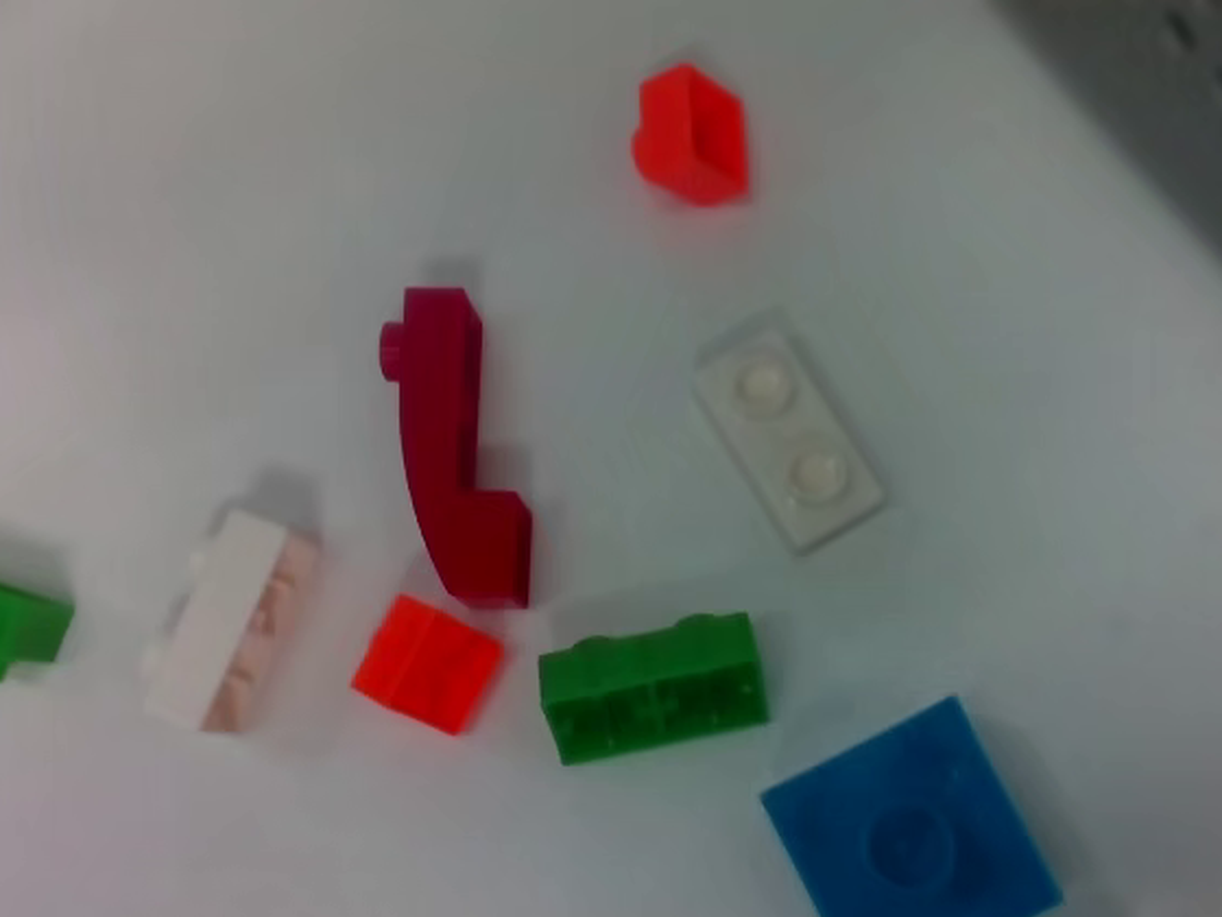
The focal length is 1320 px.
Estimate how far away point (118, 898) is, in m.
0.196
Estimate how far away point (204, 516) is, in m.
0.207
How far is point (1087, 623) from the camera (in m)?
0.200
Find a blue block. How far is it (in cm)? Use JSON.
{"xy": [913, 854], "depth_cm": 18.5}
